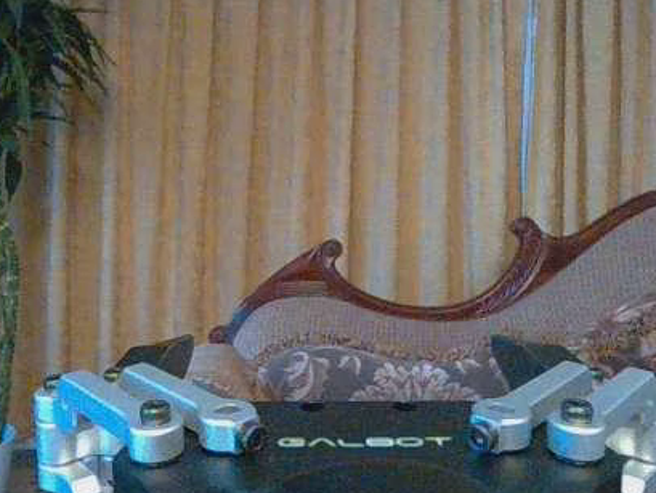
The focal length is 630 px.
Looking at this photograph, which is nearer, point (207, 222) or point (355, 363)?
point (355, 363)

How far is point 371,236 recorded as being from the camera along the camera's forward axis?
2336mm

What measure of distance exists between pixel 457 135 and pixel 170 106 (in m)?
1.07

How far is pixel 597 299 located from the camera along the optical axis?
175.3 centimetres

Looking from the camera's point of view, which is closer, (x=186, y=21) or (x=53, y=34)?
(x=53, y=34)

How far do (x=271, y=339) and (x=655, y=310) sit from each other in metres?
0.97

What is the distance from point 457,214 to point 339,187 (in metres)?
0.45

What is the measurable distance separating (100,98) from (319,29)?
2.815 ft

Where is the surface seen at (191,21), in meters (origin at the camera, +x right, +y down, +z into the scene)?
(-0.507, -0.834, 2.277)

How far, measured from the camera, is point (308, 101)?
2.29 meters

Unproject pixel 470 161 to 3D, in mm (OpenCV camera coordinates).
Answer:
(517, -310, 2290)

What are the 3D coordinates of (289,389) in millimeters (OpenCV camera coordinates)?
(-92, 334, 1510)

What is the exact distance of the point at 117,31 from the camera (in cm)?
227.8

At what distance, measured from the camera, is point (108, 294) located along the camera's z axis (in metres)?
2.31

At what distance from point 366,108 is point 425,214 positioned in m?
0.45

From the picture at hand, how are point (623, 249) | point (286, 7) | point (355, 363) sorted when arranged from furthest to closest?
1. point (286, 7)
2. point (623, 249)
3. point (355, 363)

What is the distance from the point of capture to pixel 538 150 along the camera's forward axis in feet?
7.50

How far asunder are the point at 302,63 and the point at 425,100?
1.553ft

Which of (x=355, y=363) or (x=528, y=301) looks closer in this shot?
(x=355, y=363)

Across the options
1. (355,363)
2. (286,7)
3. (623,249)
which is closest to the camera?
(355,363)

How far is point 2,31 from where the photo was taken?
1.58 meters

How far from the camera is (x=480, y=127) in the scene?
2283 mm

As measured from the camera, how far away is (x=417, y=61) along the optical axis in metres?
2.28
